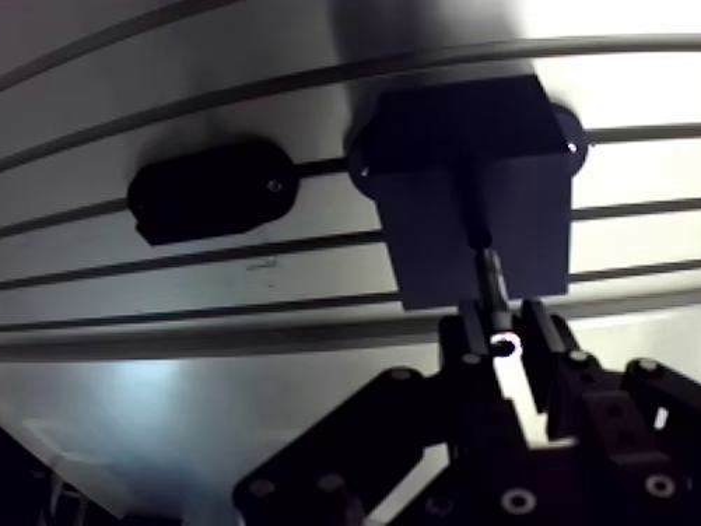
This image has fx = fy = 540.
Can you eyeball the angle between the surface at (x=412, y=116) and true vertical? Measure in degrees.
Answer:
2 deg.
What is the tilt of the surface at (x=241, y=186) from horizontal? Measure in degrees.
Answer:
20 deg.
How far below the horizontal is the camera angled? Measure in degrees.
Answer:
48 deg.
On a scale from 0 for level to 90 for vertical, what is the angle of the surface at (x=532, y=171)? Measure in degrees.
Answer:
1 deg.
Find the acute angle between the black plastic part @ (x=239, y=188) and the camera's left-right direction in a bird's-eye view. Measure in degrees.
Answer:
12 deg.
